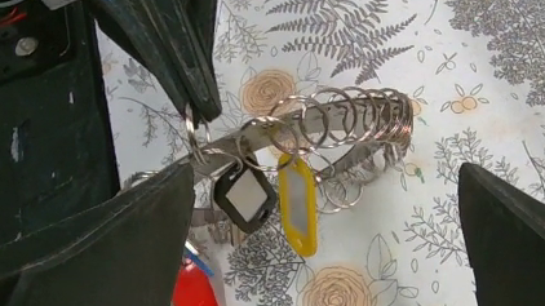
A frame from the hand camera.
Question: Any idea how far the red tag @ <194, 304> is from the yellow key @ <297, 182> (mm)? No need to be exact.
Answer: Roughly 112 mm.

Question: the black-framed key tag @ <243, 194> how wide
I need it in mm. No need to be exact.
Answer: Roughly 20 mm.

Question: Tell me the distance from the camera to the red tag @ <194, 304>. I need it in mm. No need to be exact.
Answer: Roughly 269 mm.

